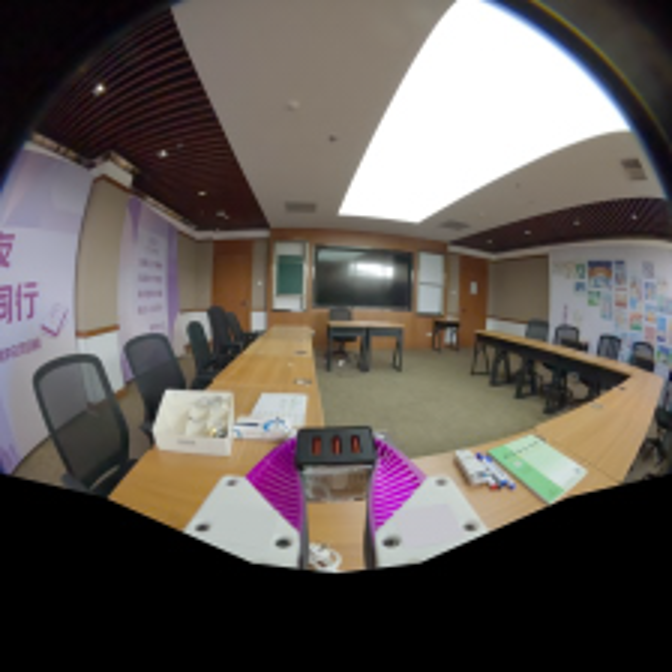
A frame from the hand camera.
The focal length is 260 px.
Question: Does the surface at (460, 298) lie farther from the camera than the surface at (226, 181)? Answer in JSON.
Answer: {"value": true}

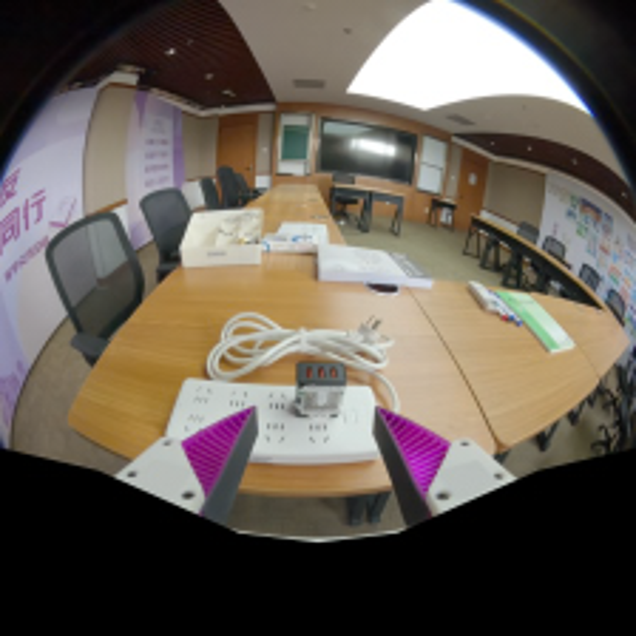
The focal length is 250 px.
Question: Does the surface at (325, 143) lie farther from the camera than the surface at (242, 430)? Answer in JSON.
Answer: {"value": true}

